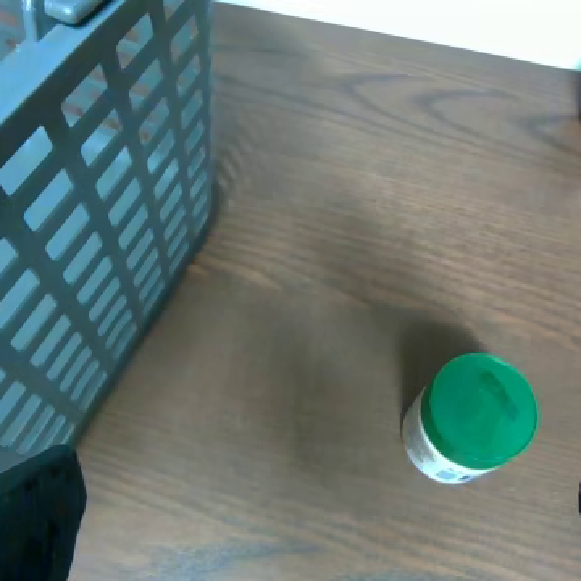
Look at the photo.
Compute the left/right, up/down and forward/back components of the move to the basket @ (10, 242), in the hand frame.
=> 116 millimetres left, 4 millimetres up and 108 millimetres forward
